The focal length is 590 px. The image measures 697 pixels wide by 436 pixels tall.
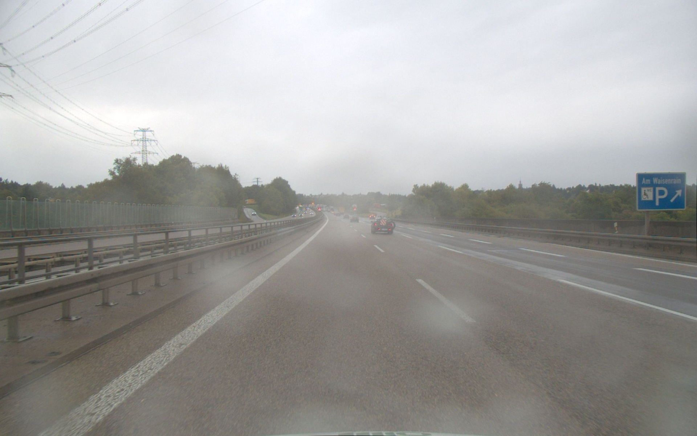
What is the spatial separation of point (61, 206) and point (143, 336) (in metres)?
51.6

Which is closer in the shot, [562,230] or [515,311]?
[515,311]

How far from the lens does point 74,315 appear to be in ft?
28.2

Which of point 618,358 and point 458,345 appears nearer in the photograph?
point 618,358

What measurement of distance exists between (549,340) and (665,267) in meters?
13.8

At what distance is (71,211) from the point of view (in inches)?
2181

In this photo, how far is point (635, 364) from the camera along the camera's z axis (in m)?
6.42

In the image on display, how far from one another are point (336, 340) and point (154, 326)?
9.08 ft

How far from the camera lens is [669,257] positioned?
24.3m

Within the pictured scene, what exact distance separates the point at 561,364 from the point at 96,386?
4.76 m

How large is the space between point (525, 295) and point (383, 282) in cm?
355

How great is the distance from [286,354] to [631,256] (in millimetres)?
22497

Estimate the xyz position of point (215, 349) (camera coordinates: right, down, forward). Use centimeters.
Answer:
(-166, 154, 703)

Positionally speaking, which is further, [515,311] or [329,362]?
[515,311]

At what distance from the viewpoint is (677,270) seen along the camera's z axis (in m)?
18.2

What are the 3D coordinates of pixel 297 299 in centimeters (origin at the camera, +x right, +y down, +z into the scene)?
(-109, 155, 1124)

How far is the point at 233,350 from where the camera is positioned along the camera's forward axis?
699 cm

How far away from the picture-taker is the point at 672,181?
2854cm

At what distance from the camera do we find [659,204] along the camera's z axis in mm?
28481

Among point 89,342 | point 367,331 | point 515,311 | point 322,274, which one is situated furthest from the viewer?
point 322,274

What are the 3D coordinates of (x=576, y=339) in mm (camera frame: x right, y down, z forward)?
(2925, 1570, 7720)

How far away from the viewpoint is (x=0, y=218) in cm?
4356

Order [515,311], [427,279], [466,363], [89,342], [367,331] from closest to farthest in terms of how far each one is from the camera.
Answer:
[466,363]
[89,342]
[367,331]
[515,311]
[427,279]
